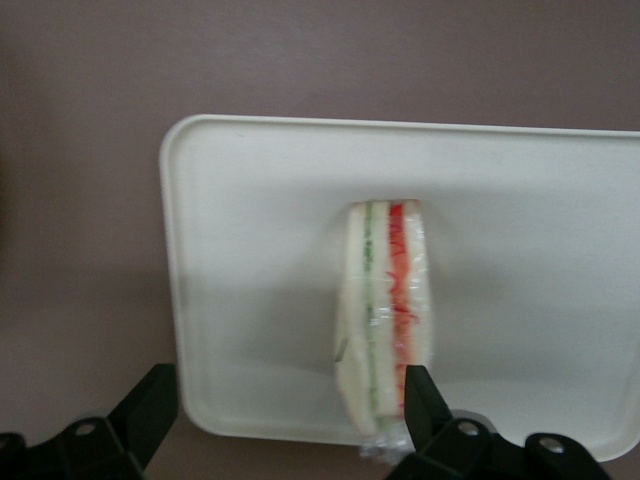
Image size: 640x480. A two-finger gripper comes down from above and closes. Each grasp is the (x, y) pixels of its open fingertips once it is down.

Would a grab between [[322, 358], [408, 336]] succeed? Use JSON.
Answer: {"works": false, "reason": "finger_hits_object"}

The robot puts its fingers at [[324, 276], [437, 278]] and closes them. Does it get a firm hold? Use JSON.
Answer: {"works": true}

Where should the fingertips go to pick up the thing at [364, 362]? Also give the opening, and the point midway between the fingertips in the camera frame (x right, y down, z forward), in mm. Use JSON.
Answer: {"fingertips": [[321, 323], [439, 329]], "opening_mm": 77, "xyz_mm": [37, 53, 253]}

